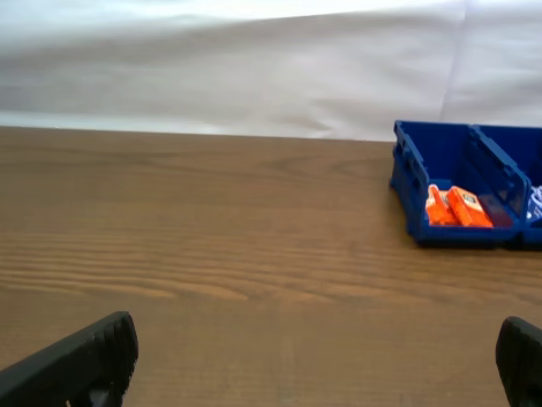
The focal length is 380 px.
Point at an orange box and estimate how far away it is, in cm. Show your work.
Position in the image: (464, 203)
Endpoints: (454, 187), (477, 226)
Apparent size = √((477 - 454)² + (226 - 187)²) = 45 px
True size ≈ 4.8 cm
Depth = focal length · true size / apparent size = 380 · 4.8 / 45 = 40.5 cm
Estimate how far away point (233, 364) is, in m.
0.267
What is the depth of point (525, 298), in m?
0.336
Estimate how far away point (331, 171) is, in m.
0.519
